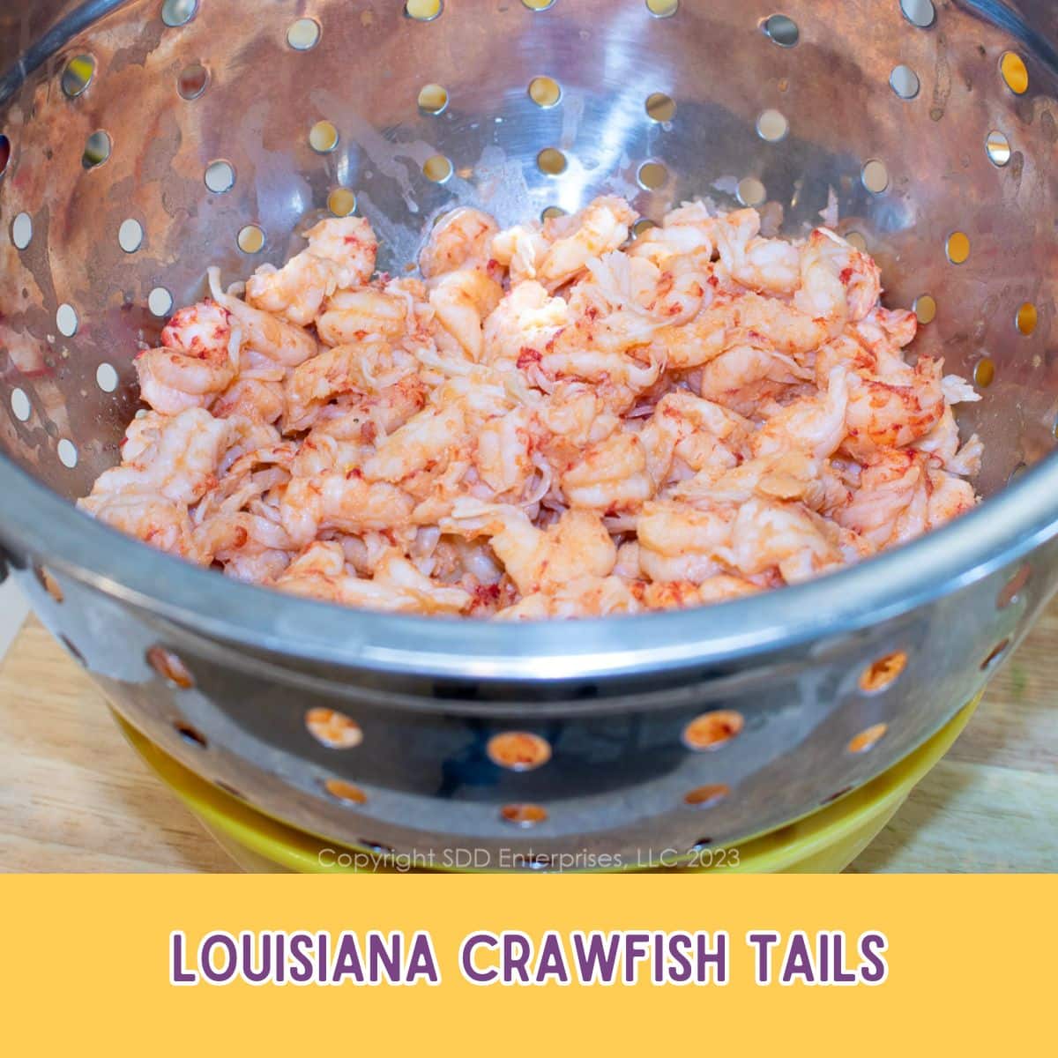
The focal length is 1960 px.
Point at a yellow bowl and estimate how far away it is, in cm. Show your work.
Pixel: (763, 852)
Edge pixels: (205, 826), (904, 800)
Span in pixels = √((904 − 205)² + (826 − 800)²) = 699 px
True span ≈ 13.9 cm
Depth = focal length × true span / span in pixels = 1960 × 13.9 / 699 = 39.0 cm
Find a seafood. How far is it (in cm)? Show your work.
Pixel: (543, 419)
Edge pixels: (123, 444), (974, 400)
Span in pixels = √((974 − 123)² + (444 − 400)²) = 852 px
True span ≈ 18.9 cm
Depth = focal length × true span / span in pixels = 1960 × 18.9 / 852 = 43.5 cm
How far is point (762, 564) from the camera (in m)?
0.380
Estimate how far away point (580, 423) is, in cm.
42.4
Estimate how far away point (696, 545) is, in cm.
38.7
